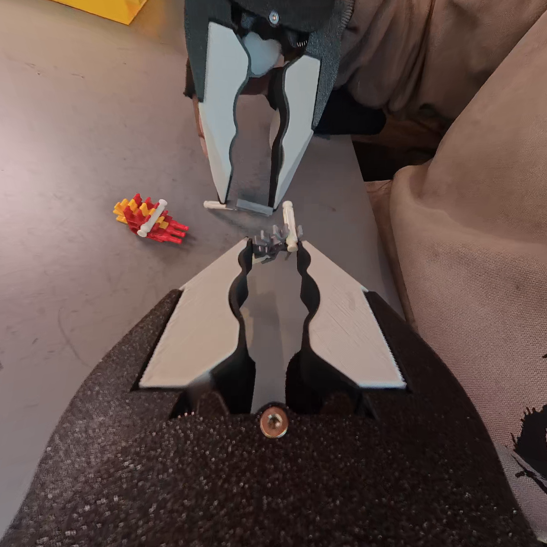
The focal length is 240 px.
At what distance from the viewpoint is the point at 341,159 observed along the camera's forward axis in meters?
0.30

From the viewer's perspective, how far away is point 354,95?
0.30 meters

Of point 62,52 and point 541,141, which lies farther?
point 62,52

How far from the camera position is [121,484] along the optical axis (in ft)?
0.15

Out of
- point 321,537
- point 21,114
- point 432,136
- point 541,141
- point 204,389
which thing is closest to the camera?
point 321,537

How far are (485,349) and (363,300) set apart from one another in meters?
0.12

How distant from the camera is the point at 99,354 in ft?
0.47

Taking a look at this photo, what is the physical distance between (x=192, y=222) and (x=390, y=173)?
348 millimetres

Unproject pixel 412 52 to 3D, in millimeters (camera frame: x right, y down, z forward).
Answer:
(156, -246, 262)

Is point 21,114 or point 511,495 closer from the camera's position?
point 511,495

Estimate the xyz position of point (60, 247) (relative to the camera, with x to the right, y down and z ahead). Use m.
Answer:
(-0.141, -0.018, 0.164)

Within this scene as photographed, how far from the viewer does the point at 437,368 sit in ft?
0.22

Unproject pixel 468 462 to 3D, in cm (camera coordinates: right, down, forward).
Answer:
(4.0, 3.8, 5.0)

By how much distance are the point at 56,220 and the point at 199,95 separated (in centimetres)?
13.0

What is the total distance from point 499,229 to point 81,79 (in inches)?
15.49

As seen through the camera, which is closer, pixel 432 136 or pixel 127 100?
pixel 127 100

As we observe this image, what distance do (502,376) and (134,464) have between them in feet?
0.62

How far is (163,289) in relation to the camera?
0.17 m

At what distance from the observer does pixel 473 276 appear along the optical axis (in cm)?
16.2

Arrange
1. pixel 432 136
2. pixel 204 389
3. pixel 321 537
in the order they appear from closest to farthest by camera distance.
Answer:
pixel 321 537, pixel 204 389, pixel 432 136

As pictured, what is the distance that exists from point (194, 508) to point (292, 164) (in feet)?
0.62

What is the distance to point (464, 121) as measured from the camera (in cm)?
21.8

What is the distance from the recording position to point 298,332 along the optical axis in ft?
0.58
